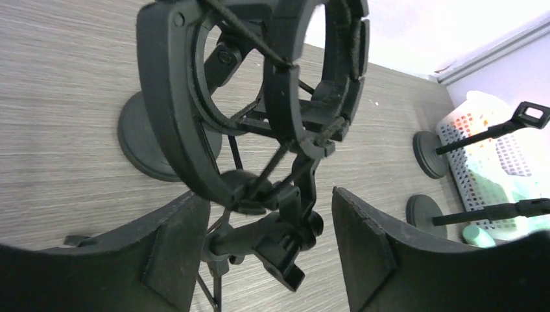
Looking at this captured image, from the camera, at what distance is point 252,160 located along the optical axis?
1.201 feet

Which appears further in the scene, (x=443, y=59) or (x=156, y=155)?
(x=443, y=59)

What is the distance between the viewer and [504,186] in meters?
0.55

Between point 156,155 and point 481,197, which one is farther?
point 481,197

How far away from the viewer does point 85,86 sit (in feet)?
0.93

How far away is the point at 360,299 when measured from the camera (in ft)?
0.32

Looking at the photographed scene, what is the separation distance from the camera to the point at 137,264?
2.79 inches

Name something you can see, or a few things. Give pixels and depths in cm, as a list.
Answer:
- joint (286,236): 12.9 cm

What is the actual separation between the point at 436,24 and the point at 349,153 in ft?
1.24

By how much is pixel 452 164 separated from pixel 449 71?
342 mm

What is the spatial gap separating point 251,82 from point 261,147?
0.10 m

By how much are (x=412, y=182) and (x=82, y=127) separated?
55.2 cm

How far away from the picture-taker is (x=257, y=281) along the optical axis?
316 mm

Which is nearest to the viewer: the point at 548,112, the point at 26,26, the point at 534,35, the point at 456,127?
the point at 26,26

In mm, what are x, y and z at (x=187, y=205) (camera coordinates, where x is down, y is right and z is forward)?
(19, -35, 112)

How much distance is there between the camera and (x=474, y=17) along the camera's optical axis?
605mm

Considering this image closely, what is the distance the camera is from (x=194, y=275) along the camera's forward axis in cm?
12.0

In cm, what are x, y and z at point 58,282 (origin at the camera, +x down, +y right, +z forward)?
(2.2, -3.8, 4.9)
